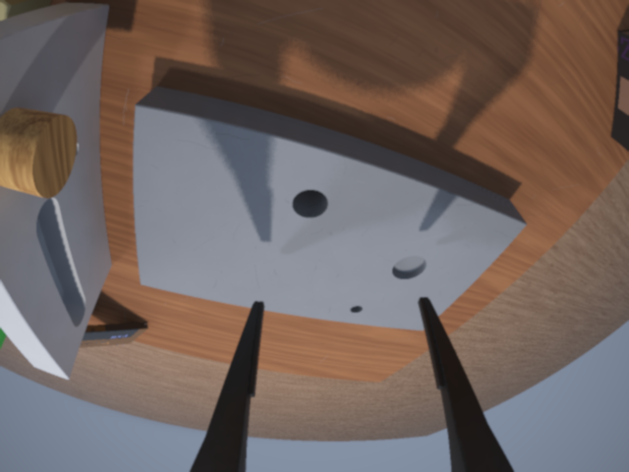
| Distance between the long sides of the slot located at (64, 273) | 1.9 centimetres |
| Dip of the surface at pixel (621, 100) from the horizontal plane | 90 deg |
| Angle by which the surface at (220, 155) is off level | 0 deg |
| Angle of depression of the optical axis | 46 deg |
